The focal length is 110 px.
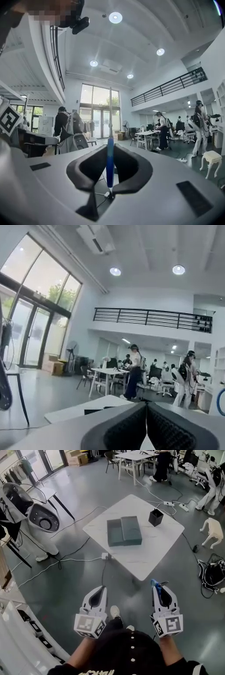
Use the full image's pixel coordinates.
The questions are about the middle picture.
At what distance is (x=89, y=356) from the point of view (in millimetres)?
6420

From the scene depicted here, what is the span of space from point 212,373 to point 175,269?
4318mm

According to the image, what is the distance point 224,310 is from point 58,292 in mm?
6559

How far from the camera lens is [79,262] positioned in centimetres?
463.5

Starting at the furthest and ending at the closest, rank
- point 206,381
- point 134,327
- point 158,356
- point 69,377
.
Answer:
point 158,356 → point 134,327 → point 69,377 → point 206,381

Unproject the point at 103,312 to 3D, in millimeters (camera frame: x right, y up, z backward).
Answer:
(-510, 1384, -6265)

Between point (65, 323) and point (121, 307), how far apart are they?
9.286 ft

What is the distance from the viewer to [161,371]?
3884 millimetres

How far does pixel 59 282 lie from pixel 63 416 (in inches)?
212.55

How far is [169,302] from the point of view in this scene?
4771 mm

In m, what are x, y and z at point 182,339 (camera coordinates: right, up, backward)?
(2.788, -0.029, -3.962)

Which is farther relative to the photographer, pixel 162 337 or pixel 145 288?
pixel 145 288

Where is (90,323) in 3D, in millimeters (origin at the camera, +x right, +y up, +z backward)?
(-1219, 766, -6282)

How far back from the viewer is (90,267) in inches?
205.50

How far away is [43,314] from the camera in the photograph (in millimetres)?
4407

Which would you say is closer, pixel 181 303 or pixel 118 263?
pixel 181 303

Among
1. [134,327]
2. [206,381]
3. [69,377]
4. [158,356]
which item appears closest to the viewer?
[206,381]

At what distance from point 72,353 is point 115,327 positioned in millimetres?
2274

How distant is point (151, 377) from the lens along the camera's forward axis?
3.899m

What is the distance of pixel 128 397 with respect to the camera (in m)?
2.781

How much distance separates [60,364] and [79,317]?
7.912 feet

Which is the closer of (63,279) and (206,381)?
(206,381)

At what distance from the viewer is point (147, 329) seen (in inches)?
186.88
